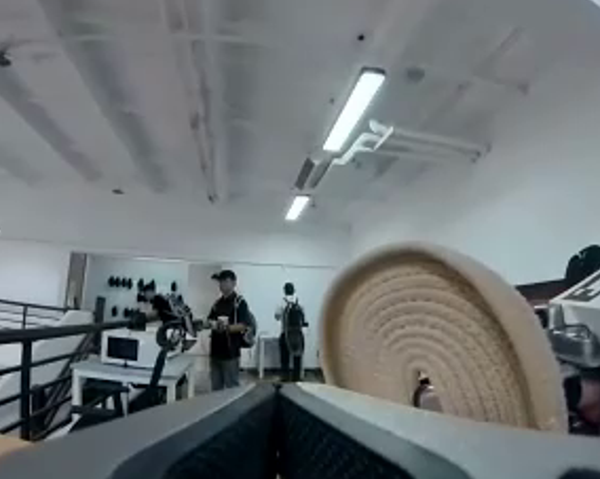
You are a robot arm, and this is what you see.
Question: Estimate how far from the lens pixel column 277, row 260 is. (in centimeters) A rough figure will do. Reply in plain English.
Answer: The camera sees pixel column 277, row 260 at a depth of 624 centimeters.

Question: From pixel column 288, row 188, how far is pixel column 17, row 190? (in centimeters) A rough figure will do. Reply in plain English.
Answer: The segment joining pixel column 288, row 188 and pixel column 17, row 190 has a length of 565 centimeters.

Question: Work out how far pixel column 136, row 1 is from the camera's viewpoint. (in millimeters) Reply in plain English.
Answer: Along the camera's viewing axis, pixel column 136, row 1 is 2091 millimeters out.

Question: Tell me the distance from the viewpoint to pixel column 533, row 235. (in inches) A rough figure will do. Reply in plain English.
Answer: In camera coordinates, pixel column 533, row 235 has a depth of 97 inches.

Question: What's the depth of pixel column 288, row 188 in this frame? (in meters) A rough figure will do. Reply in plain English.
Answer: Pixel column 288, row 188 is at a depth of 5.68 meters.

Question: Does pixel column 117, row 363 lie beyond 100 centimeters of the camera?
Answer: Yes

